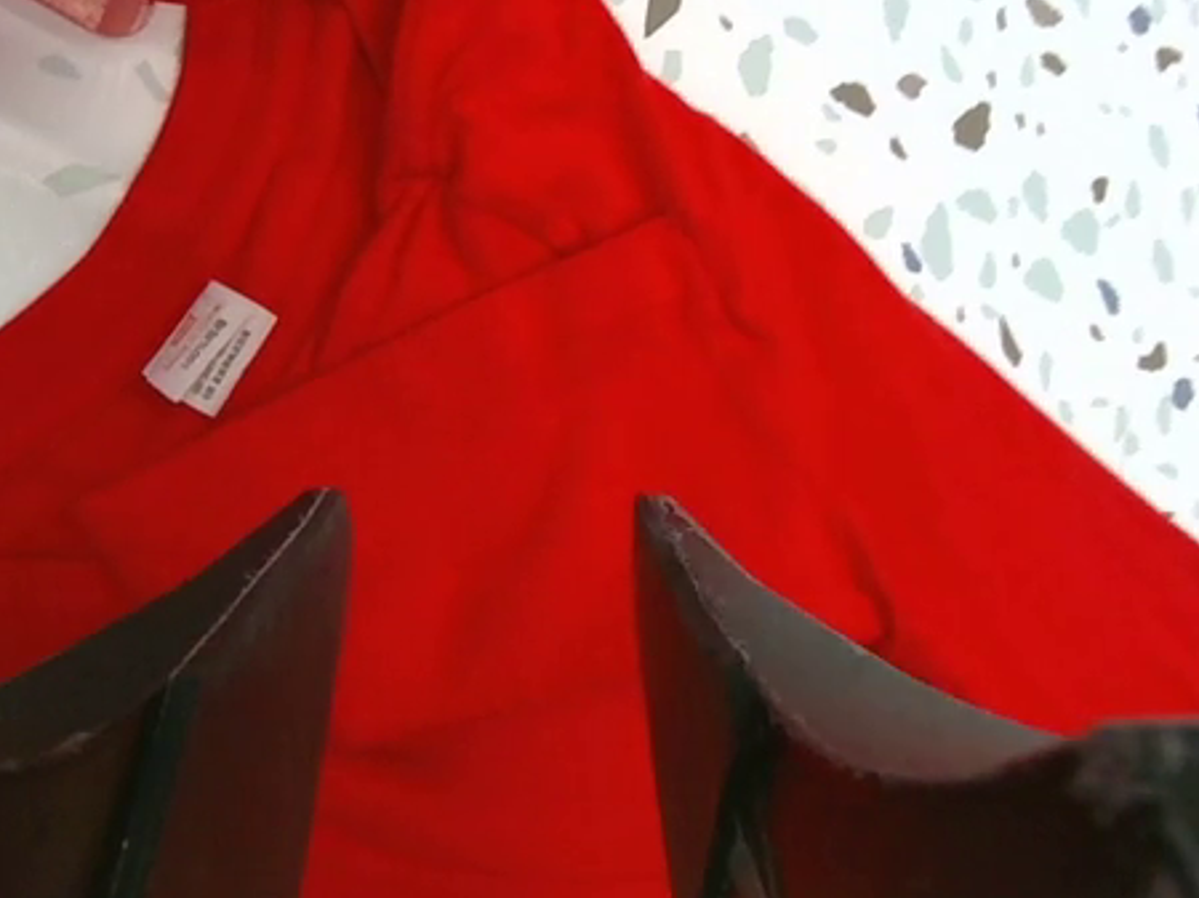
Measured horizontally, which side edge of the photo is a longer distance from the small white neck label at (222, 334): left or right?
right
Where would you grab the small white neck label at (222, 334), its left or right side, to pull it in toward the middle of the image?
right
